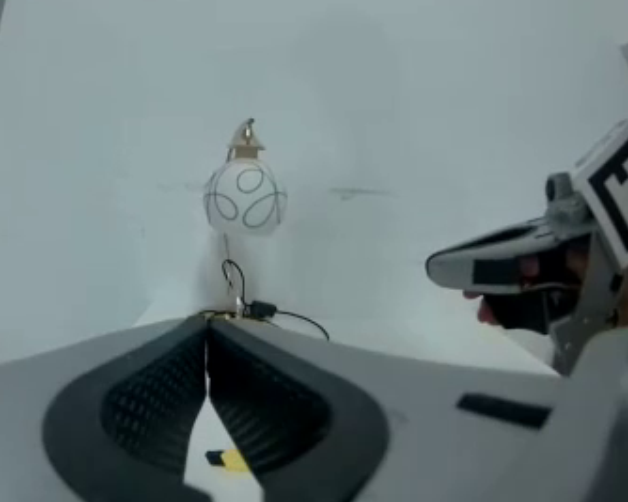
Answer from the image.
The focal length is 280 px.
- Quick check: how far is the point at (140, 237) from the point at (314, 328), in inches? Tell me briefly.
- The estimated distance from the point at (314, 328) to the point at (140, 237) is 17.4 inches.
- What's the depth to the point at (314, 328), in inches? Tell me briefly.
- The estimated depth of the point at (314, 328) from the camera is 25.6 inches.
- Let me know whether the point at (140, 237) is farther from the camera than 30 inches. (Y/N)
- N
